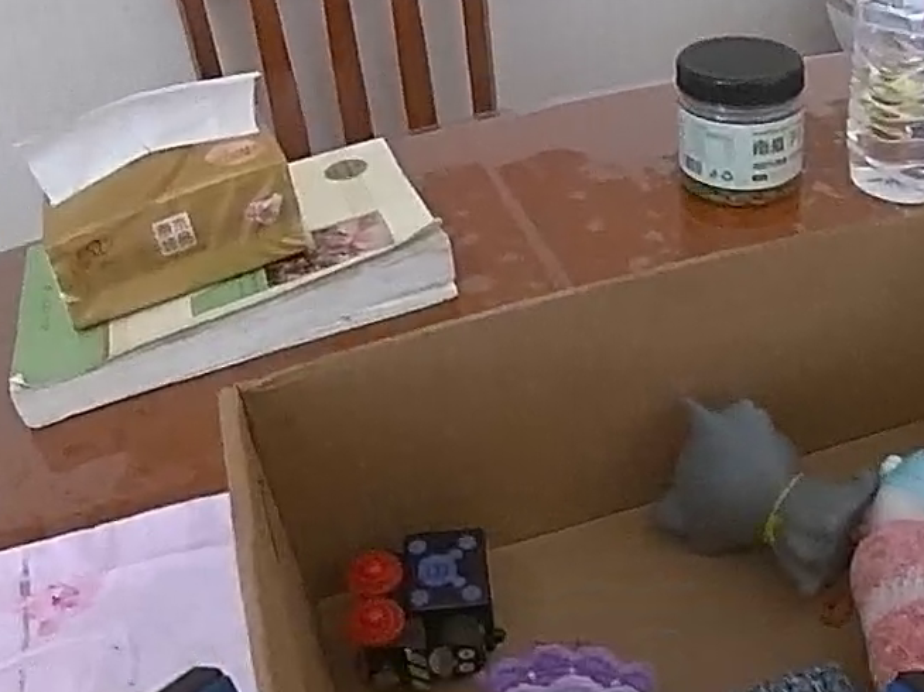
[request] The small jar at pixel x=741, y=117 — how wide is it in reality? (in inches)
[reply] About 2.7in
[request] What is the Euclidean distance between the small jar at pixel x=741, y=117 and the pink floral cloth at pixel x=58, y=633? (in inches)
[reply] About 16.2in
